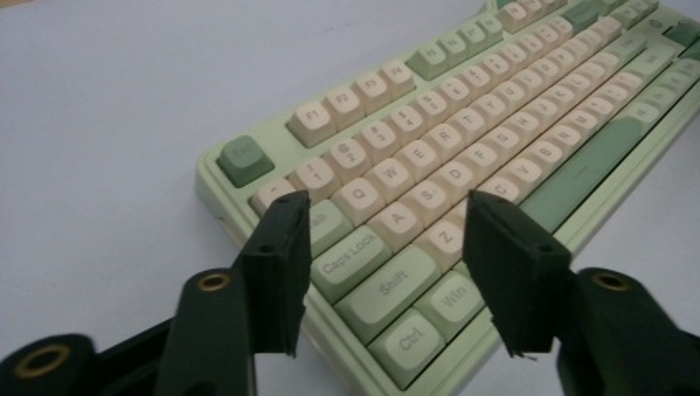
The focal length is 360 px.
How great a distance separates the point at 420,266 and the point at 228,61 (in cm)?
20.6

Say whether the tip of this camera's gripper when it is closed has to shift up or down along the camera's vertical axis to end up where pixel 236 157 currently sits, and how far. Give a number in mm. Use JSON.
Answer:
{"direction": "up", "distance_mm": 25}

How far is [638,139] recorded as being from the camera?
19.2 centimetres

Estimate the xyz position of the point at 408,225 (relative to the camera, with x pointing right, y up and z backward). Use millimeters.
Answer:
(24, -11, -148)

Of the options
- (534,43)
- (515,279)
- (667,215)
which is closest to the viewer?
(515,279)

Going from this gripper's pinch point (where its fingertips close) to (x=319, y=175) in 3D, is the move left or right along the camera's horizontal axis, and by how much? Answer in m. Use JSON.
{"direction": "left", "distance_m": 0.023}

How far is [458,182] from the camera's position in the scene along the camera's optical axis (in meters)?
0.162

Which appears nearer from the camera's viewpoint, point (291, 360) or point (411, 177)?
point (291, 360)

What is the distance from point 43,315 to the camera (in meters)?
0.149

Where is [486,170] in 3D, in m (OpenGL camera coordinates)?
(0.064, 0.013, -0.169)

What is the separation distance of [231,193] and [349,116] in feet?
0.224

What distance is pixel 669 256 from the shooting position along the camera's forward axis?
0.589ft

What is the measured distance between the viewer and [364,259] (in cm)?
13.8

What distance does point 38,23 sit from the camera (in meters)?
0.272

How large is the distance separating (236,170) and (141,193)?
0.234 feet

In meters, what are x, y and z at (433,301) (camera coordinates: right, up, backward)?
(0.031, -0.038, -0.132)

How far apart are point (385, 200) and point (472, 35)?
0.134 meters

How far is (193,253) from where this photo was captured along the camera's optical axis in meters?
0.169

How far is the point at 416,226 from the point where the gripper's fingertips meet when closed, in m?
0.040

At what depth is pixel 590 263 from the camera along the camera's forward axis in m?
0.176

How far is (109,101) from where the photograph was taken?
0.226m

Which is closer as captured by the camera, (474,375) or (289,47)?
(474,375)

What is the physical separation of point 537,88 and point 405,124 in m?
0.091

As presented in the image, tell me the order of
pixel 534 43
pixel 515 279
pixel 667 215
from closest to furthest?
pixel 515 279
pixel 667 215
pixel 534 43

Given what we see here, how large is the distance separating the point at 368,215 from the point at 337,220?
0.050ft

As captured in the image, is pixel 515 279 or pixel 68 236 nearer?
pixel 515 279

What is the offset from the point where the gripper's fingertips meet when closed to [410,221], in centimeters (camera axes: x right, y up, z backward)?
(1.5, -0.2, -3.5)
